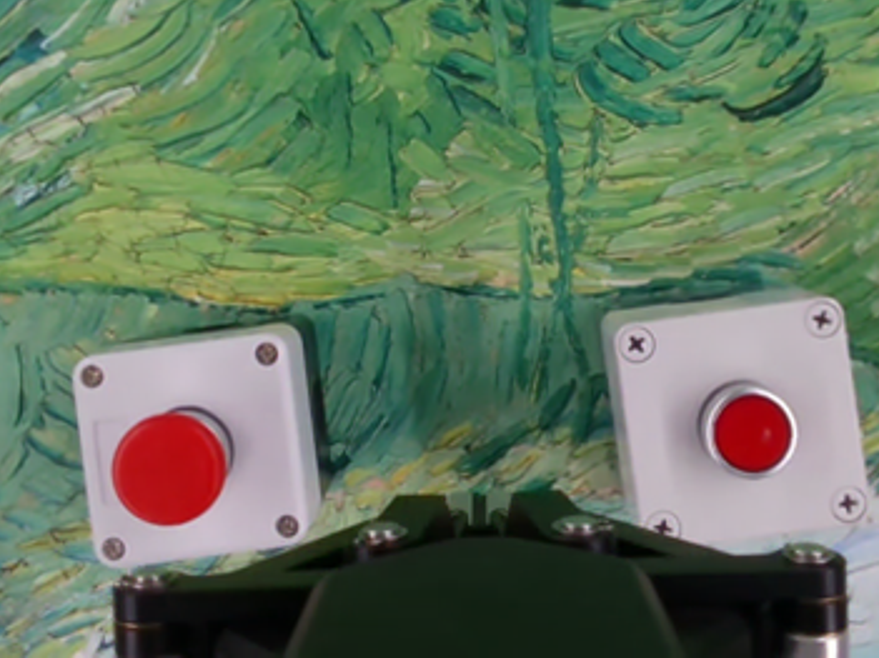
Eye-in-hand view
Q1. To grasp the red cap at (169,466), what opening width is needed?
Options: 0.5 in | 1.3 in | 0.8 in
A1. 1.3 in

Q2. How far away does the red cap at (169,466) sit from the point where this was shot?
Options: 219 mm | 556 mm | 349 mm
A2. 349 mm

